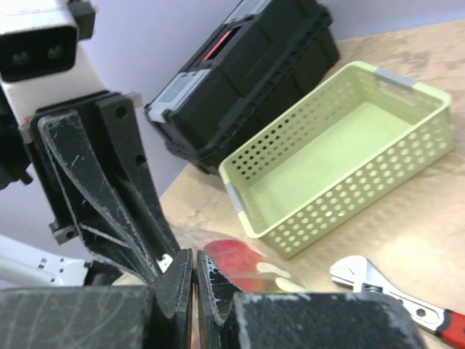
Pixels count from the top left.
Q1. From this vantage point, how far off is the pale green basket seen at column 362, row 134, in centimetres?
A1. 52.1 centimetres

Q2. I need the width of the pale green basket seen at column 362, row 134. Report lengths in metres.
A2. 0.296 metres

